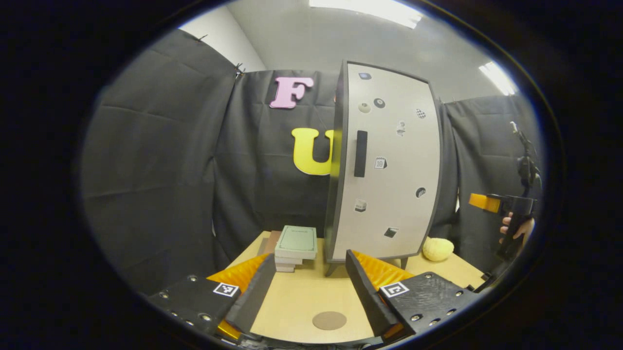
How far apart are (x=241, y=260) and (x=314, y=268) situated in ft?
1.18

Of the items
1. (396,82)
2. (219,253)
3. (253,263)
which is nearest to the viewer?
(253,263)

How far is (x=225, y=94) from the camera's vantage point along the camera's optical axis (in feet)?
3.32

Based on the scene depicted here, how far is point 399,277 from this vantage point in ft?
0.27

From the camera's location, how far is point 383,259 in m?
0.48

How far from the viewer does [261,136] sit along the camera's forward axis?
1.10 meters

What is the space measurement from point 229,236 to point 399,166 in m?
1.31

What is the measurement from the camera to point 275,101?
1.11 meters

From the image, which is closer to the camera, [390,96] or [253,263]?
[253,263]

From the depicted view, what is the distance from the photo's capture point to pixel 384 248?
0.47 meters

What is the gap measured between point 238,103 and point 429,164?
4.572 ft

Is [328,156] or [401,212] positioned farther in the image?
[328,156]

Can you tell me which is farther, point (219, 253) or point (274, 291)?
point (219, 253)

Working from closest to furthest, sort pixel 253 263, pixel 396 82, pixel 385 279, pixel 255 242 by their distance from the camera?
1. pixel 385 279
2. pixel 253 263
3. pixel 396 82
4. pixel 255 242

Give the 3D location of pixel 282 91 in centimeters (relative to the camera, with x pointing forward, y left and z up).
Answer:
(111.8, 23.8, 82.8)

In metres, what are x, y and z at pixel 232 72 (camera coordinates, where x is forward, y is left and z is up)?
(1.031, 0.762, 1.167)

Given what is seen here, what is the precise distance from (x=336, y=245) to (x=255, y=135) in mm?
1023

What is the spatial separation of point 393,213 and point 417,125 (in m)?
0.36

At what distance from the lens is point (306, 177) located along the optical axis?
3.584 ft

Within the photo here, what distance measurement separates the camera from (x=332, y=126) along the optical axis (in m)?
1.10

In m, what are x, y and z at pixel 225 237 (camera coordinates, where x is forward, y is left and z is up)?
(1.086, 0.727, -0.585)

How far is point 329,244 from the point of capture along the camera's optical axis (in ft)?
1.64

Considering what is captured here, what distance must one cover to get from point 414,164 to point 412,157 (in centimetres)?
2.7
